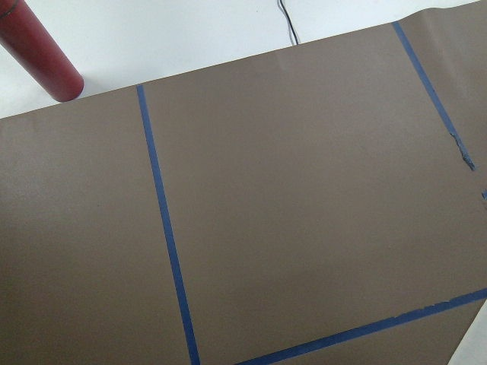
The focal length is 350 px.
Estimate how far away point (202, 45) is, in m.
0.665
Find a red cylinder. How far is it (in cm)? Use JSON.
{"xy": [24, 37], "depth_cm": 48.5}
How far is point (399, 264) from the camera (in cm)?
42.6
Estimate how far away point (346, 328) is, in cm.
40.4
